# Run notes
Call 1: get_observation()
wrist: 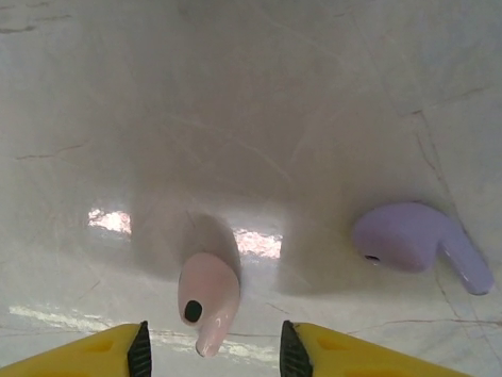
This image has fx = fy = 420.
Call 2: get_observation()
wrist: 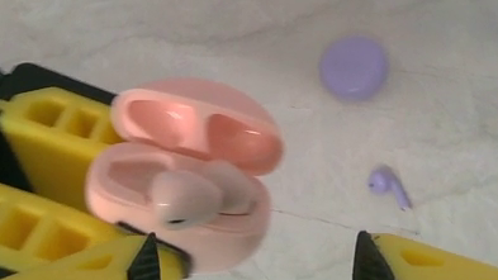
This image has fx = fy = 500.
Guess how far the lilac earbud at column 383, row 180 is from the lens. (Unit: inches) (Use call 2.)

About 13.4 in.

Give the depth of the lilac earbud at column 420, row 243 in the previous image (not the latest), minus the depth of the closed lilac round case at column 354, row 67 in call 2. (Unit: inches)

-11.3 in.

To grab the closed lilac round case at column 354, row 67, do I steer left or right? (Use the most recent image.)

Right.

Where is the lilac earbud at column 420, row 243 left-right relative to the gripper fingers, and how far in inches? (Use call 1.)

1.6 in to the right.

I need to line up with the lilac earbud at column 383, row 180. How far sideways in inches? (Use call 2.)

3.5 in to the right.

